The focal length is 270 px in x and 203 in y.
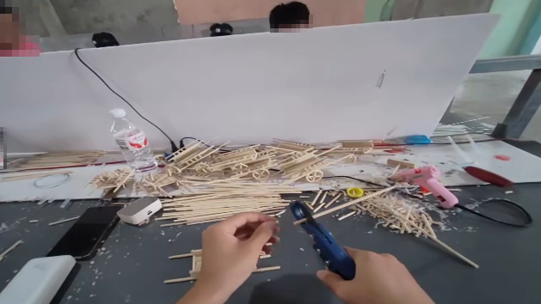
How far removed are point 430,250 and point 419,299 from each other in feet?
0.751

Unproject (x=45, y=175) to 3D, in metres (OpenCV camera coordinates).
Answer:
(-0.672, 0.096, 0.763)

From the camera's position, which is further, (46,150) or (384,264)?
(46,150)

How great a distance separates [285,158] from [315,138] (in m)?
0.253

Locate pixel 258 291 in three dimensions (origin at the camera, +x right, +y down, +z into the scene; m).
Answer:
(-0.017, 0.260, 0.361)

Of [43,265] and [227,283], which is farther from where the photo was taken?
[43,265]

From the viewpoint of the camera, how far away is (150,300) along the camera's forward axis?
35.1 centimetres

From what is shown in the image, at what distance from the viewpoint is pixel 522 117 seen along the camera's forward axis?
0.808 m

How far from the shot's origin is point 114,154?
91.3 cm

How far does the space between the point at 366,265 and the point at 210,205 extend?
0.362 m

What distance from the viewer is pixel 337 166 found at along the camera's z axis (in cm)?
70.6

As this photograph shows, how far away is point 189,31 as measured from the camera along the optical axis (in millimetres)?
3802

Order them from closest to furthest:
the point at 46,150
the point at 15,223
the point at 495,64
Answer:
the point at 15,223 → the point at 495,64 → the point at 46,150

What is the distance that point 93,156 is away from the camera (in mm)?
896

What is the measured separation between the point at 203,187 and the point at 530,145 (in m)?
0.911

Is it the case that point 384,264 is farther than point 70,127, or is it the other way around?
point 70,127

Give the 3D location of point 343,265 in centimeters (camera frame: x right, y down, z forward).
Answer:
(7.7, 16.3, 28.6)

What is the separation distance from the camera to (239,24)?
2.955m

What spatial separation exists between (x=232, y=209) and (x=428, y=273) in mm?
349

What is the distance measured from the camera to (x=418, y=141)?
868mm

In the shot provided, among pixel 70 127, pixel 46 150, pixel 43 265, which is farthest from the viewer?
pixel 46 150

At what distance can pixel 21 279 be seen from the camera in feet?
1.192

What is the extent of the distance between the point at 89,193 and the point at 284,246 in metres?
0.515
